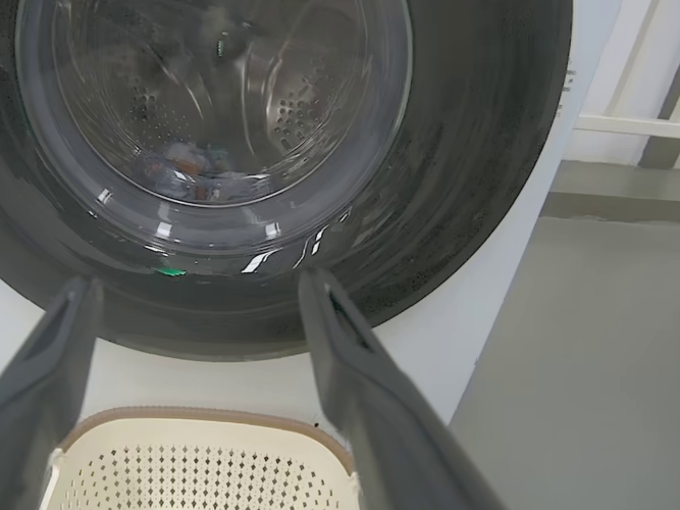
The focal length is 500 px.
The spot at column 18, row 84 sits 303 millimeters from the camera.
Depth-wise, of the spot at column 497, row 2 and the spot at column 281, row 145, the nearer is the spot at column 497, row 2.
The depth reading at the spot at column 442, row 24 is 320 millimeters.
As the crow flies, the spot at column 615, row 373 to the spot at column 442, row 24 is 711 millimeters.
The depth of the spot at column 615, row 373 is 865 millimeters.
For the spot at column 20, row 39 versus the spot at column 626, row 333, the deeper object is the spot at column 626, row 333.
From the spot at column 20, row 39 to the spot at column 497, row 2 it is 309 millimeters.
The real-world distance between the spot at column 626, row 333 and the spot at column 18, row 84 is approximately 980 millimeters.
